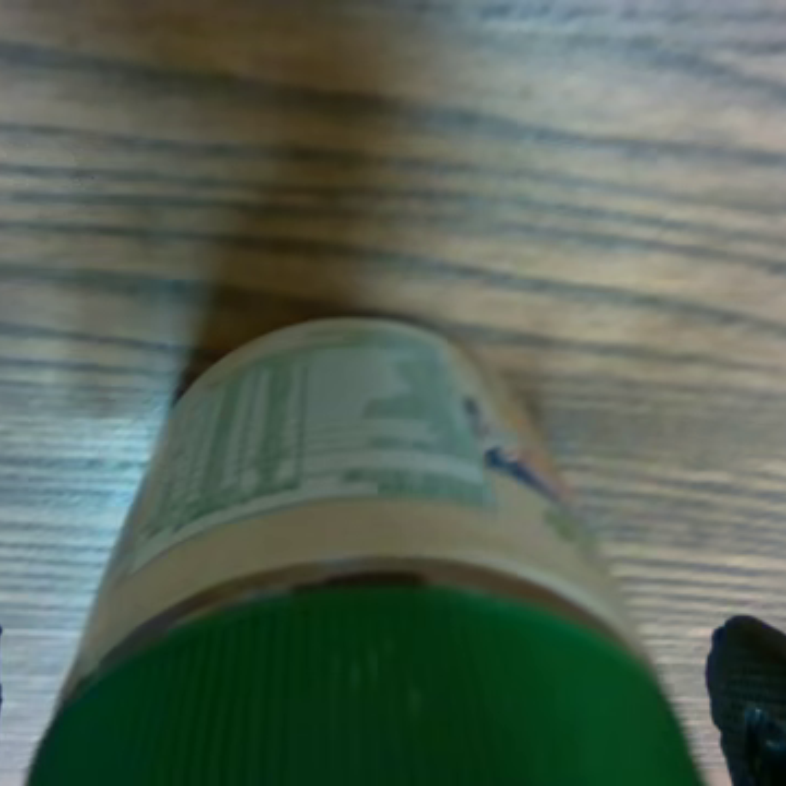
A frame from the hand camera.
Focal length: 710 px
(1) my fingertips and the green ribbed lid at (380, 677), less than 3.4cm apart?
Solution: no
